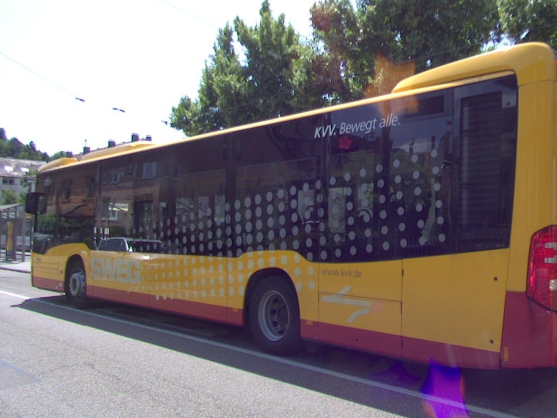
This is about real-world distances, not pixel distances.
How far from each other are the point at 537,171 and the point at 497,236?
58cm

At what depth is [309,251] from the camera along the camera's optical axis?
5.76 metres

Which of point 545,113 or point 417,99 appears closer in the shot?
point 545,113

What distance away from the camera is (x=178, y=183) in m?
11.3

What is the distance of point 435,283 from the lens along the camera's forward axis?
448 cm

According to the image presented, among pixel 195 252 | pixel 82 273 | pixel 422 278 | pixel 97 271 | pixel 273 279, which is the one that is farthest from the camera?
pixel 82 273

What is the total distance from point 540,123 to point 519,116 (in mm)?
174

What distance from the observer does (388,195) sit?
16.7ft

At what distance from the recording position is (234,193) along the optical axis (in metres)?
10.8

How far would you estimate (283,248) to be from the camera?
605cm

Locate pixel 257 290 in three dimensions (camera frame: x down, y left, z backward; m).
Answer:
(0.98, 0.24, -6.46)

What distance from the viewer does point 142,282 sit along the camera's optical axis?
8557mm

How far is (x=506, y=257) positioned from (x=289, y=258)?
2.65m

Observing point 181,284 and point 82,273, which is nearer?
point 181,284

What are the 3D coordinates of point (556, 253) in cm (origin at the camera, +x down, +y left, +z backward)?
(34, -216, -378)

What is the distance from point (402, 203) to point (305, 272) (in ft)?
4.31

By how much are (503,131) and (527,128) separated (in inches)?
13.2

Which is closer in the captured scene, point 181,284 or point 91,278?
point 181,284

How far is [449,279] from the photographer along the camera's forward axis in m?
4.37

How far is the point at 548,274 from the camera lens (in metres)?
3.80

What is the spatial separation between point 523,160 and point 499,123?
0.48m

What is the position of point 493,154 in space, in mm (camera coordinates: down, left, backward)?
(-459, -1847, -4271)

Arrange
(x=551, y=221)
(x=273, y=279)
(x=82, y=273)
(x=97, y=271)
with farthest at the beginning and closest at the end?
(x=82, y=273) → (x=97, y=271) → (x=273, y=279) → (x=551, y=221)
